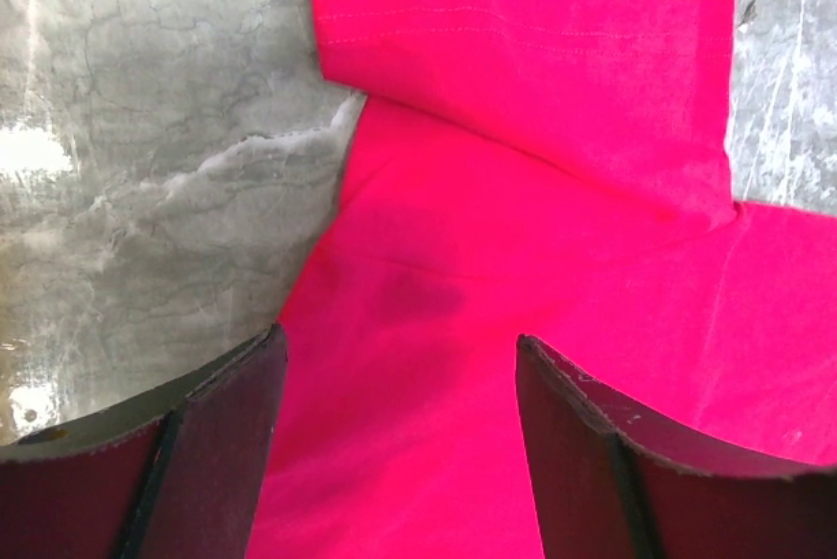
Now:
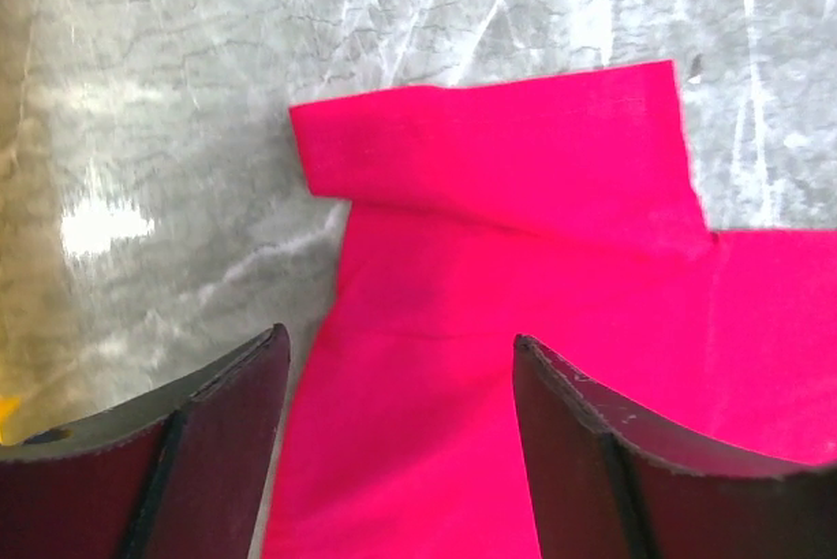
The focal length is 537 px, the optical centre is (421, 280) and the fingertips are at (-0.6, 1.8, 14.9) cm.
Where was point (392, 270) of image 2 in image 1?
[404, 189]
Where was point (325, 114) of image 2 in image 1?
out of view
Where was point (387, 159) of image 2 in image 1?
[417, 47]
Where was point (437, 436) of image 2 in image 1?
[430, 391]
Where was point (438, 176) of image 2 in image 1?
[473, 81]
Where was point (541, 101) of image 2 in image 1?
[591, 17]
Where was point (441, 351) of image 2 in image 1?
[444, 293]
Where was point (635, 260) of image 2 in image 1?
[660, 219]
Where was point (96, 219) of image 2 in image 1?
[32, 59]
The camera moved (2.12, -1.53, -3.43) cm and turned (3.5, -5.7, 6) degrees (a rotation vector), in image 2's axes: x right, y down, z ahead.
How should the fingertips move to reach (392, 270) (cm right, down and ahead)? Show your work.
Match in image 1: (404, 189)
Lens distortion: small
With the camera's turn undone = (404, 189) rotated by (-3.5, 5.7, -6) degrees = (450, 222)
Parallax in x = 450 - 392 = 58 px
Pixels from centre = 450 - 421 = 29 px
Depth = (focal length * move right - pixels from centre * move ahead) / parallax = (537 * 2.12 - 29 * (-3.43)) / 58 = (1138.44 - (-99.47)) / 58 = 1237.91 / 58 = 21.3 cm
Right of the camera = (x - centre x) * depth / focal length = (392 - 421) * 21.3 / 537 = -1.2 cm
Down from the camera = (y - centre y) * depth / focal length = (270 - 280) * 21.3 / 537 = -0.4 cm
Offset = (right, down, depth) - fingertips = (-1.2, -0.4, 21.3) - (-0.6, 1.8, 14.9) = (-0.6, -2.2, 6.4) cm
Between the fingers? no
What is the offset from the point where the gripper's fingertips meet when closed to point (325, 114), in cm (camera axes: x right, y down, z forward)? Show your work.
Match in image 1: out of view, so can't triangulate
Depth by eye ~ 18.7 cm
Right of the camera = (x - centre x) * depth / focal length = (325 - 421) * 18.7 / 537 = -3.3 cm
Down from the camera = (y - centre y) * depth / focal length = (114 - 280) * 18.7 / 537 = -5.8 cm
Offset = (right, down, depth) - fingertips = (-3.3, -5.8, 18.7) - (-0.6, 1.8, 14.9) = (-2.7, -7.6, 3.8) cm
Between the fingers? no
